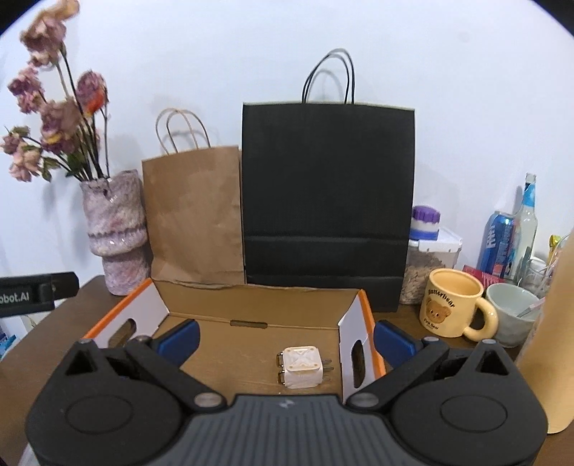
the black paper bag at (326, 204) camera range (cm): 37.3
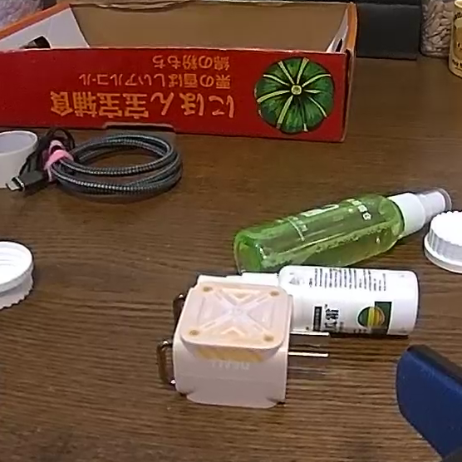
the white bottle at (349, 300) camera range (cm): 25.2
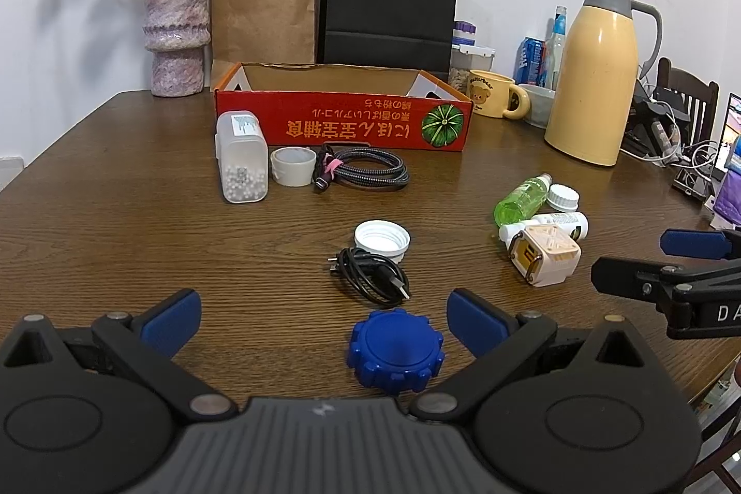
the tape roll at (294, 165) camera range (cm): 37.3
